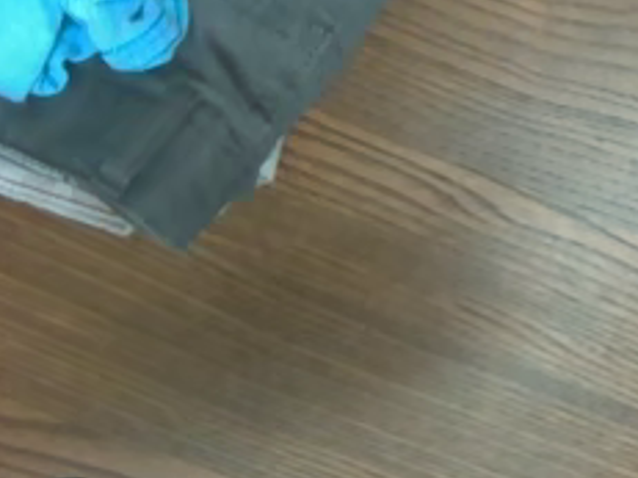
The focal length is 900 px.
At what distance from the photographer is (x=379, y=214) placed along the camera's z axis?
396mm

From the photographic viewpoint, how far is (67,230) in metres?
0.413

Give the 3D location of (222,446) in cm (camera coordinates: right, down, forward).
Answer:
(-3.9, 8.9, 41.1)

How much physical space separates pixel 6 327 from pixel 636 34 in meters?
0.297

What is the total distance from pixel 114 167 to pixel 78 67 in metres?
0.051

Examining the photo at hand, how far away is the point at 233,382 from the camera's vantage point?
1.341 ft

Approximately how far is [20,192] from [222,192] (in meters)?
0.100

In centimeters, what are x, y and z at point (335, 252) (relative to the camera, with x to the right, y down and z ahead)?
(0.9, 0.6, 39.9)

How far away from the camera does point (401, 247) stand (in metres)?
0.396

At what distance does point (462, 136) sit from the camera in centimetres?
38.9

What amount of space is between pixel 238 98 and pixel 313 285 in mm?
102

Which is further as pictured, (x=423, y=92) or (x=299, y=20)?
(x=423, y=92)

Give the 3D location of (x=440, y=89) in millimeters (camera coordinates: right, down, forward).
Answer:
(53, -65, 389)

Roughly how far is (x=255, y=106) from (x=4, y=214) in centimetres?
14.0

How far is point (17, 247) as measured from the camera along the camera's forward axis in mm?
416

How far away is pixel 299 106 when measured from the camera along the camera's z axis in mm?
339

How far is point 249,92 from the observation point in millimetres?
332

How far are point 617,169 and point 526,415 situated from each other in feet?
0.385

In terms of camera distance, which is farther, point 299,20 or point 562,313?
point 562,313

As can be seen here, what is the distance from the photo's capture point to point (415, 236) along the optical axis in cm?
39.4
